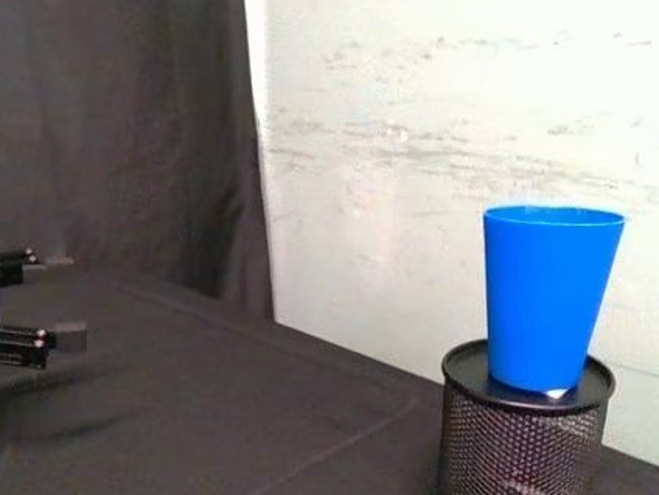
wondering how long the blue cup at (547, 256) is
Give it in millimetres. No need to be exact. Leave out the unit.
96
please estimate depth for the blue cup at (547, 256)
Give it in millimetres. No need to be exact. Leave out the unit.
266
